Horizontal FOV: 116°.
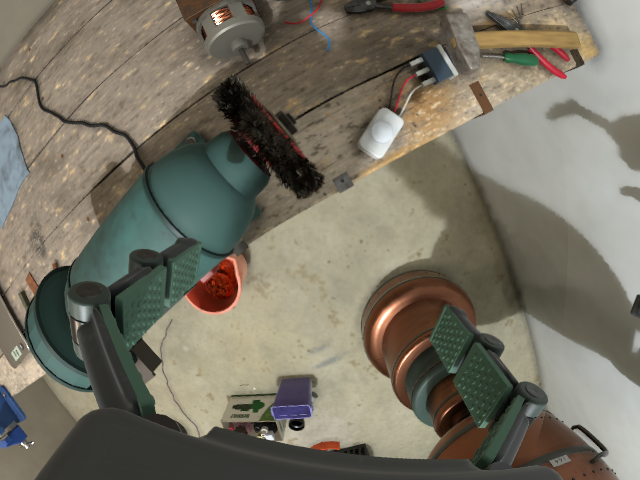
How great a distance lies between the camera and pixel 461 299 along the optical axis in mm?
1200

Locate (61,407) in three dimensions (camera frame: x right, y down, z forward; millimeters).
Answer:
(-2049, 1328, 1653)

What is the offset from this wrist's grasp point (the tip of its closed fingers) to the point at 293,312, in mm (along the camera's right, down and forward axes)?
(-124, 307, 1268)

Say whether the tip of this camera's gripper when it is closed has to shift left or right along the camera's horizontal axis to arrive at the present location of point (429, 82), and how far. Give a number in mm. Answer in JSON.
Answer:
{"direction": "right", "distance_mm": 144}

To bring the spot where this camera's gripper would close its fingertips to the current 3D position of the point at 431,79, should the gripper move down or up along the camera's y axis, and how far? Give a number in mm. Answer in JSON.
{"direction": "up", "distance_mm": 243}

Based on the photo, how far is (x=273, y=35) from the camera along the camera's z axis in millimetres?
372

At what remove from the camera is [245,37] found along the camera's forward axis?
0.333 metres

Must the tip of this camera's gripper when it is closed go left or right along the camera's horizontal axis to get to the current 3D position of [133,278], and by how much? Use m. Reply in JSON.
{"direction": "left", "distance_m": 0.071}

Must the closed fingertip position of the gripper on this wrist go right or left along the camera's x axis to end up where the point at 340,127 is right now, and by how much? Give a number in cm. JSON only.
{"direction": "right", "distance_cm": 2.6}

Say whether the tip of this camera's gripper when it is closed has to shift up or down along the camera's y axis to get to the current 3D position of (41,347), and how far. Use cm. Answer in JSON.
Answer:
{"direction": "down", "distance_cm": 8.5}

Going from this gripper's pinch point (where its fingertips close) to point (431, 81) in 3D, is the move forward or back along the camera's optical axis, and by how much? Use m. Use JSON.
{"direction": "forward", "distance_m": 0.198}

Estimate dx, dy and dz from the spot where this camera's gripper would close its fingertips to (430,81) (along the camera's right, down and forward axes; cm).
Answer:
(14.6, -24.0, 19.8)

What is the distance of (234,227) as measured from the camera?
0.250 meters

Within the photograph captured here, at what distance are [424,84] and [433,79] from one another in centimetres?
1.6

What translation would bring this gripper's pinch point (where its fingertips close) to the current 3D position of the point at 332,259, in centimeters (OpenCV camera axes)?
(5.4, 5.6, 121.3)

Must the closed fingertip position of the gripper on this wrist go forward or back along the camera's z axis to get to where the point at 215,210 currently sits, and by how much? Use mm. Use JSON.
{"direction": "forward", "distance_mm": 63}

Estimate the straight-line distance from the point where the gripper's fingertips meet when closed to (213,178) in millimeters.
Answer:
128

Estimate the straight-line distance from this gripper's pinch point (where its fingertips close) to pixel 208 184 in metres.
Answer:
0.125
